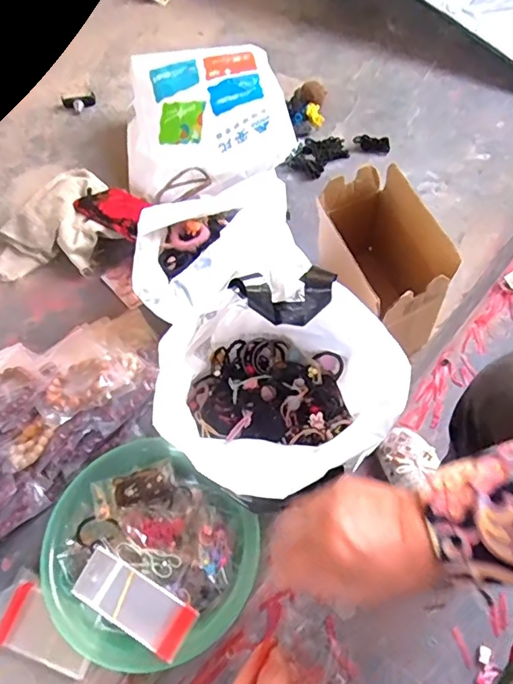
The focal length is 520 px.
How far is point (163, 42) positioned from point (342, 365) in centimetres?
100.8

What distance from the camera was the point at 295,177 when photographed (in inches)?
37.39

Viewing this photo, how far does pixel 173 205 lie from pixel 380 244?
1.040 feet

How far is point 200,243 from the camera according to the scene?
0.763 meters

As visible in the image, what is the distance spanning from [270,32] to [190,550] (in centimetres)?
113.8

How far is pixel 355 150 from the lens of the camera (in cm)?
97.3

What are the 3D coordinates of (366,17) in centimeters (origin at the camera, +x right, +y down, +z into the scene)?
(29.4, -86.6, 137.7)

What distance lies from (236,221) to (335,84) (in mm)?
548

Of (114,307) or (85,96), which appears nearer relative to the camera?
(114,307)

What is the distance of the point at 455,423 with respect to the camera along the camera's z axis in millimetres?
487

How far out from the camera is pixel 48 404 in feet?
2.115

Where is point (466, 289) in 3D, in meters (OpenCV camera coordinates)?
(0.329, -0.083, 0.813)

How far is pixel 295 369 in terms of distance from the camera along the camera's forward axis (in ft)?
2.268

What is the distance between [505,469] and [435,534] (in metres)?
0.062

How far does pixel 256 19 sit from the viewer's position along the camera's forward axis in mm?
1238

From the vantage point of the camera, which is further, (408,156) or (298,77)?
(298,77)

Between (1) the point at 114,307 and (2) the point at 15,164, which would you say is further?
(2) the point at 15,164

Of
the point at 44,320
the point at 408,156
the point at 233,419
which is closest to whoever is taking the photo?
the point at 233,419

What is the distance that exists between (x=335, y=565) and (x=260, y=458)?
0.840 ft

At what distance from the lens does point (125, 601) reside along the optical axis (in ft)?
1.770

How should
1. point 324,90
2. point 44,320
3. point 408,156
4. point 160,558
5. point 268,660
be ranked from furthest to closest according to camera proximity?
point 324,90, point 408,156, point 44,320, point 160,558, point 268,660

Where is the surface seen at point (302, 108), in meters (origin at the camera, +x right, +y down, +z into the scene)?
(0.091, -0.459, 1.017)

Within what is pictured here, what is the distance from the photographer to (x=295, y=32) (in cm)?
118.3
